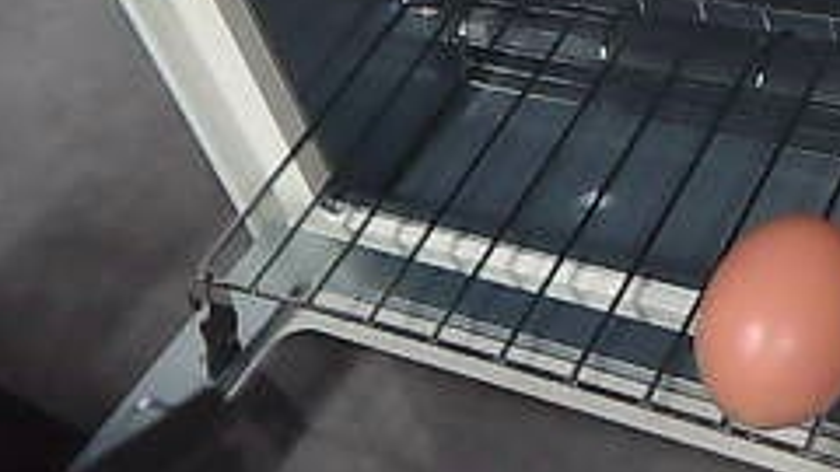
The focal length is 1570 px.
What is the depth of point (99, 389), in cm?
56.7
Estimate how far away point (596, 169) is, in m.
0.570
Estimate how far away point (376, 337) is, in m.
0.554
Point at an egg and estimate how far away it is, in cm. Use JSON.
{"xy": [789, 319], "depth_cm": 39.3}
